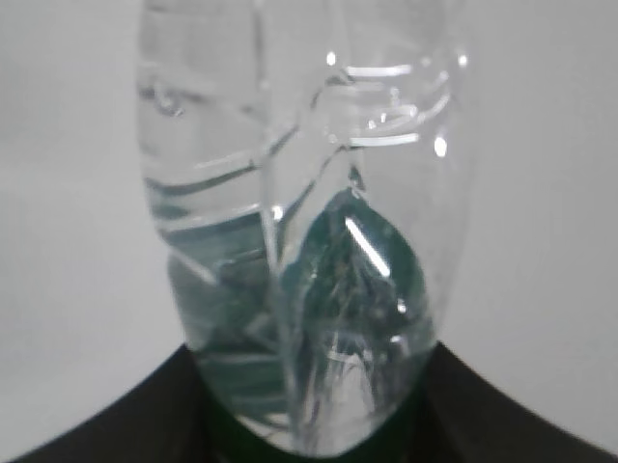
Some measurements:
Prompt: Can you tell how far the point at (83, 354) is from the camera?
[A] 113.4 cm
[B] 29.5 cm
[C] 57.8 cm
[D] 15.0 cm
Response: B

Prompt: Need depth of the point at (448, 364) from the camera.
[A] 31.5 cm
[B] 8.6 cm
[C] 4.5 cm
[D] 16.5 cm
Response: B

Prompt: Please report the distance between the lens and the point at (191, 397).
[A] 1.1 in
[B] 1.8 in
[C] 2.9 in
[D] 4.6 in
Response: C

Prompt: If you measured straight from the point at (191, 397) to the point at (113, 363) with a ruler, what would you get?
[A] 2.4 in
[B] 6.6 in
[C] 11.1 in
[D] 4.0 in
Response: C

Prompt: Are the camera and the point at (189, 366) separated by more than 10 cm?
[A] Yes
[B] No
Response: B

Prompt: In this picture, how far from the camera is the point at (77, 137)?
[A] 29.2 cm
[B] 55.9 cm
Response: A

